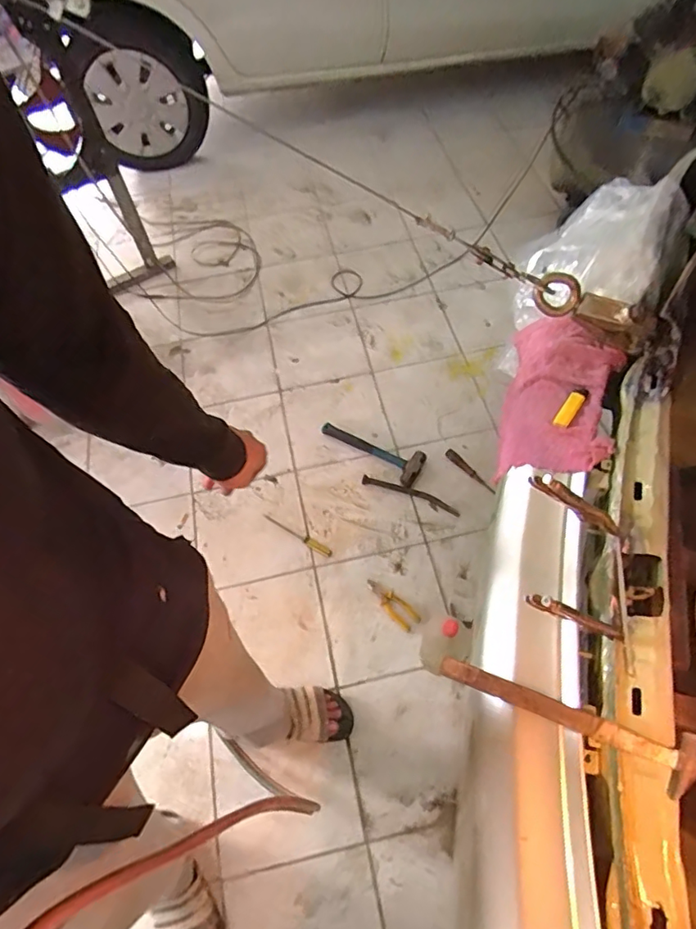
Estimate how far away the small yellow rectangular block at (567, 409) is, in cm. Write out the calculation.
Edge pixels: (582, 391), (558, 427)
Actual size parallel to the image plane ≈ 6.8 cm
Size in pixels = √((582 − 558)² + (427 − 391)²) = 43 px
Focal length ≈ 540 px
Depth = focal length × actual size / size in pixels = 540 × 6.8 / 43 = 85.4 cm
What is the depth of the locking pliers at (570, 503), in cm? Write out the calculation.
Edge pixels: (532, 475), (620, 535)
Actual size parallel to the image plane ≈ 13.2 cm
Size in pixels = √((620 − 532)² + (535 − 475)²) = 107 px
Depth = focal length × actual size / size in pixels = 540 × 13.2 / 107 = 66.6 cm
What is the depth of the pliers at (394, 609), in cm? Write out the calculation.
Edge pixels: (367, 580), (414, 625)
Actual size parallel to the image plane ≈ 16.5 cm
Size in pixels = √((414 − 367)² + (625 − 580)²) = 65 px
Depth = focal length × actual size / size in pixels = 540 × 16.5 / 65 = 137.1 cm
